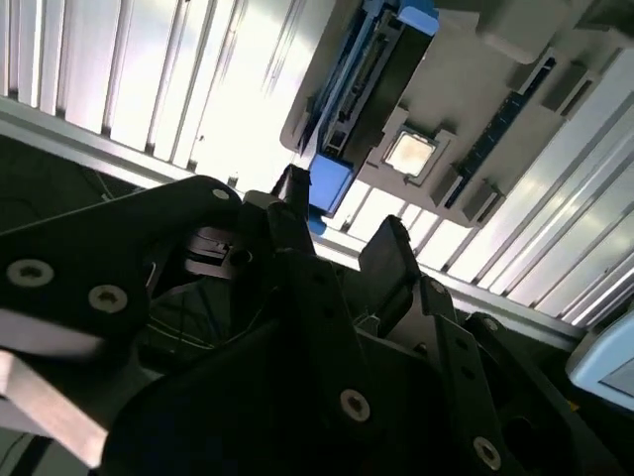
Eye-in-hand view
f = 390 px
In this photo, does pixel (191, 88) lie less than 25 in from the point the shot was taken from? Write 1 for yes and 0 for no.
1
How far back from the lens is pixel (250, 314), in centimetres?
10.0 cm.
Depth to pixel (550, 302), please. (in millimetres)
440 mm.
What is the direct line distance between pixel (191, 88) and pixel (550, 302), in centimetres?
43.5 cm.
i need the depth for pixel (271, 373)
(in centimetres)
7.4 cm.
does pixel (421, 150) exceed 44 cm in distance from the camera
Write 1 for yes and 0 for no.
0
